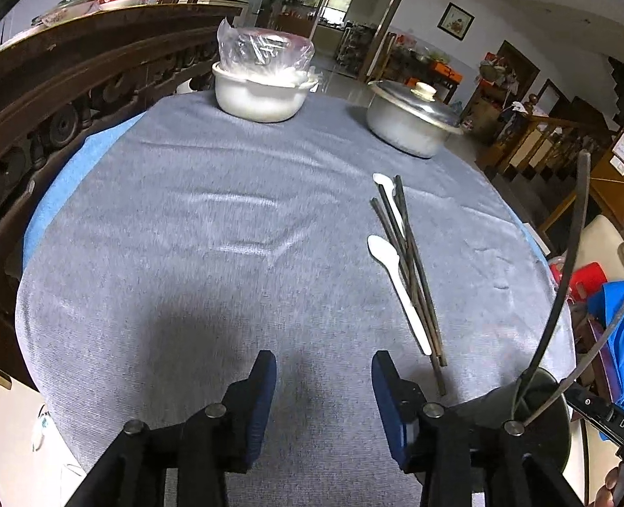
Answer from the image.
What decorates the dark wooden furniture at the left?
It has ornate carving with rounded shapes.

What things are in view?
Chopsticks, white spoons, a lidded pot, a white bowl, clear plastic

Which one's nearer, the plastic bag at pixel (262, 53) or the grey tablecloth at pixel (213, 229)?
the grey tablecloth

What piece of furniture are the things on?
Table

